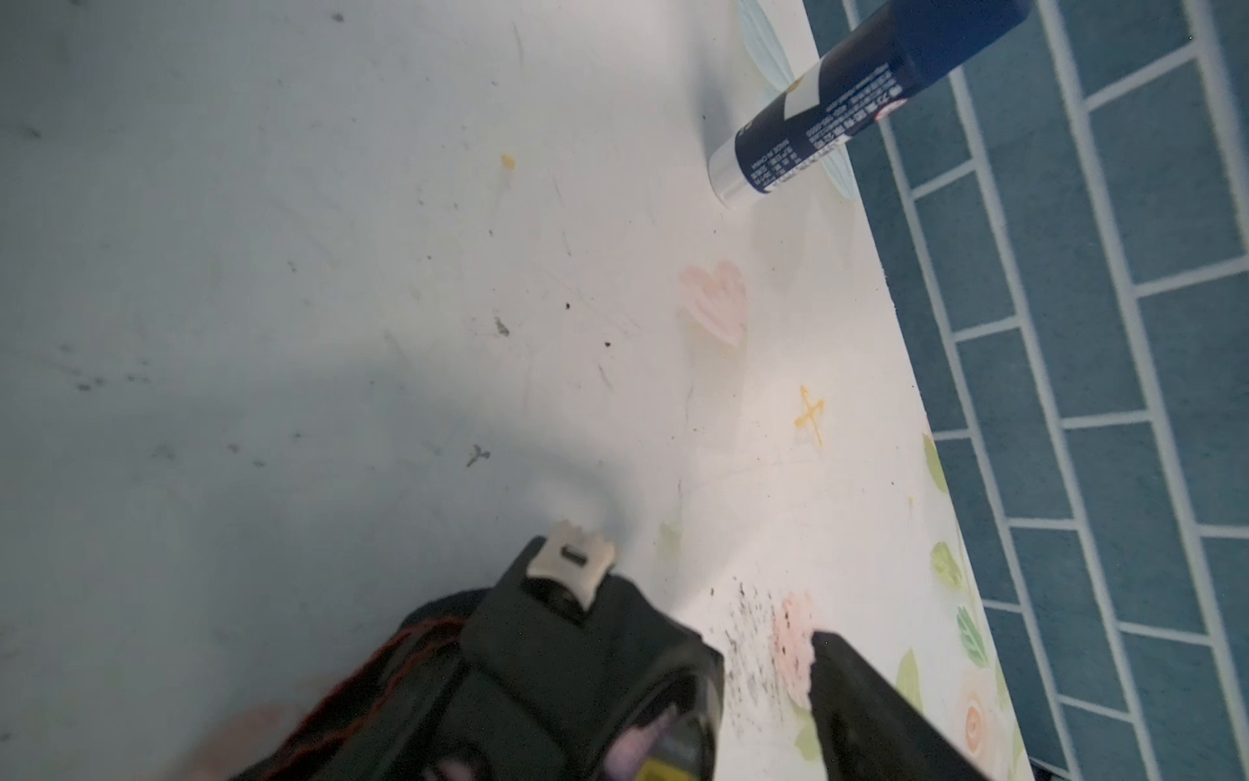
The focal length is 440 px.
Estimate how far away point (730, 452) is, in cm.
16.3
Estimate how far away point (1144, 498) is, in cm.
24.6
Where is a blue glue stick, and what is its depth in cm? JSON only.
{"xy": [917, 39], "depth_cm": 12.3}
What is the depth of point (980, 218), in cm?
27.3
